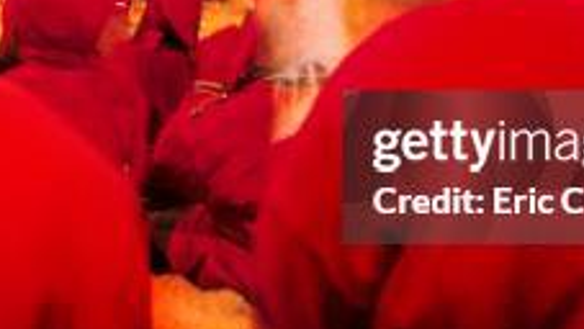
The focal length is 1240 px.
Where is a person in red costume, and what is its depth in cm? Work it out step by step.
Pixel: (217, 163)
Edge pixels: (204, 289), (230, 29)
Size in pixels = √((230 − 204)² + (289 − 29)²) = 261 px
Actual size ≈ 66.9 cm
Depth = focal length × actual size / size in pixels = 1240 × 66.9 / 261 = 317.8 cm
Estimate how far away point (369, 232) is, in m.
1.328
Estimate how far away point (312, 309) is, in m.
1.397
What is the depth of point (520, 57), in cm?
128.9
